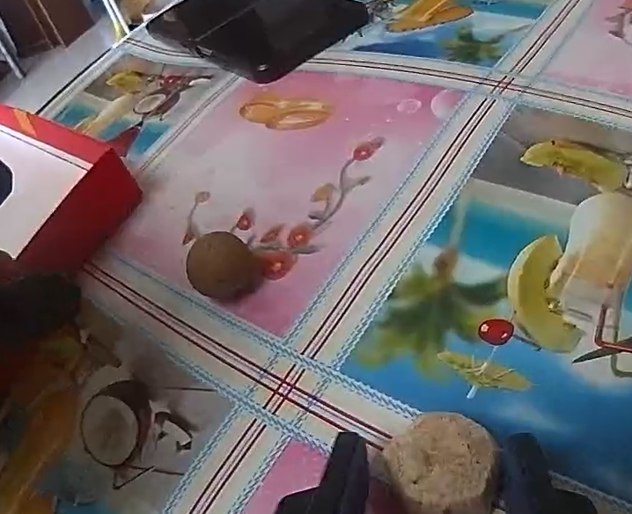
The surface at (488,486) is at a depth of 0.11 metres.
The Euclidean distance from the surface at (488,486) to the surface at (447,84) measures 0.17 metres.
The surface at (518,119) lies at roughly 0.19 metres from the camera.
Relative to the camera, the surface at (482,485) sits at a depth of 0.10 metres.
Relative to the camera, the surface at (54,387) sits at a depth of 0.19 metres.
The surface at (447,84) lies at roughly 0.22 metres from the camera.
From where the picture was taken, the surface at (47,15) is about 3.14 metres away.
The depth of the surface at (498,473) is 0.11 metres.
